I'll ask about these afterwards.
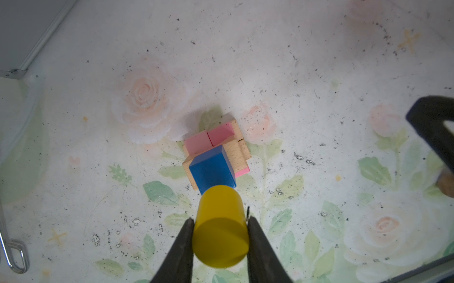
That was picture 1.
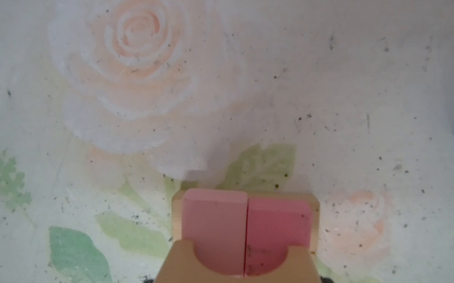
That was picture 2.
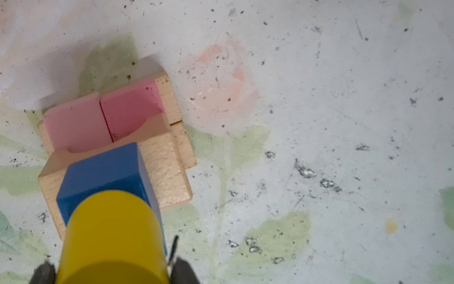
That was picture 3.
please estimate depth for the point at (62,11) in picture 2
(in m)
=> 0.135 metres
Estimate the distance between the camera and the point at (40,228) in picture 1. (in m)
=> 0.237 metres
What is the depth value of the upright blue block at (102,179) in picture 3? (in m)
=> 0.115 metres
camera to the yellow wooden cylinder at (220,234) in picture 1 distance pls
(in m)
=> 0.082 metres
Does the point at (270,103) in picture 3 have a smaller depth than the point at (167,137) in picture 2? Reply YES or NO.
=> NO
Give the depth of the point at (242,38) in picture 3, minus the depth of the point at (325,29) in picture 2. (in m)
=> 0.075 metres
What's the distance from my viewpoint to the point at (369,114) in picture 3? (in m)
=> 0.230 metres
